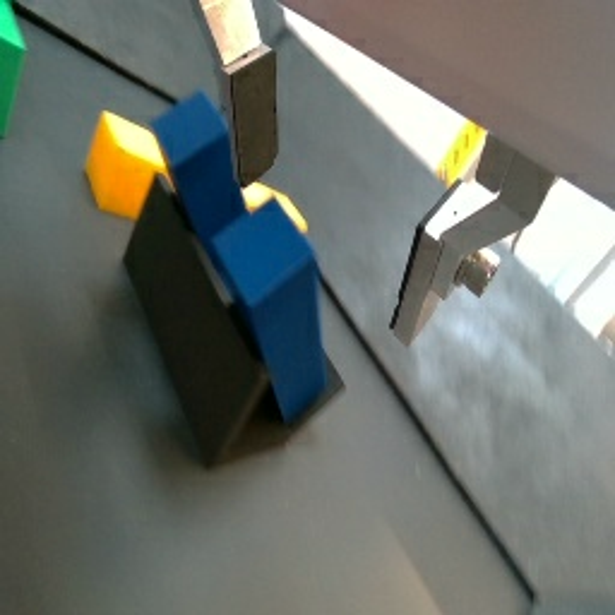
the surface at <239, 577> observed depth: 154 millimetres.
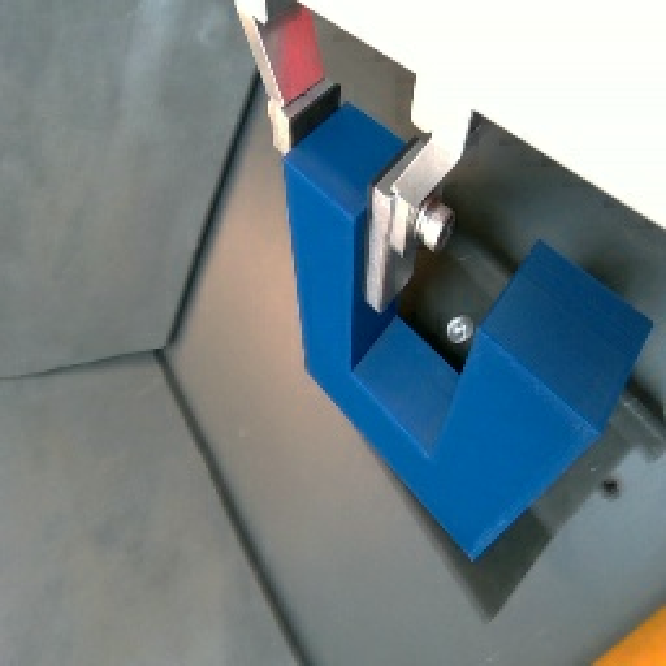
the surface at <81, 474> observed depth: 335 millimetres.
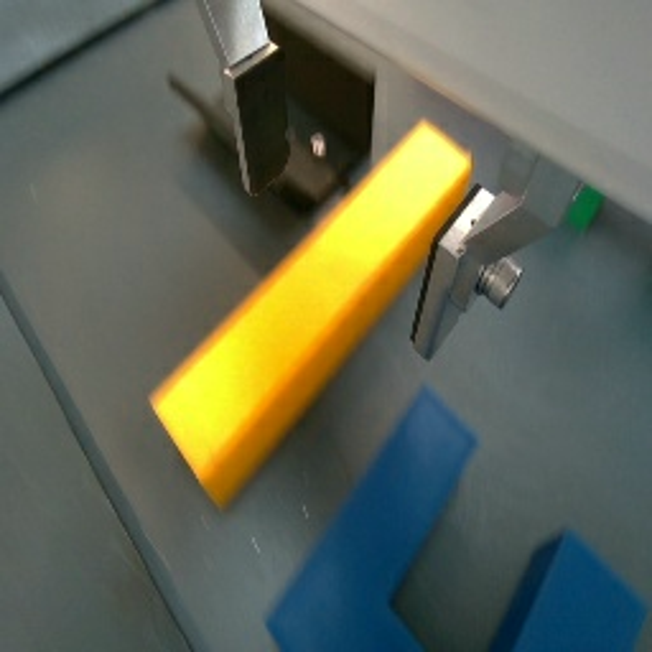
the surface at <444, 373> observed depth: 217 millimetres.
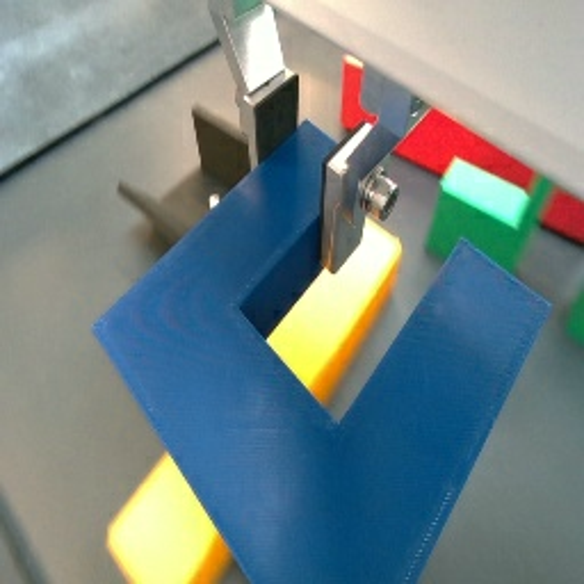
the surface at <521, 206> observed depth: 234 millimetres.
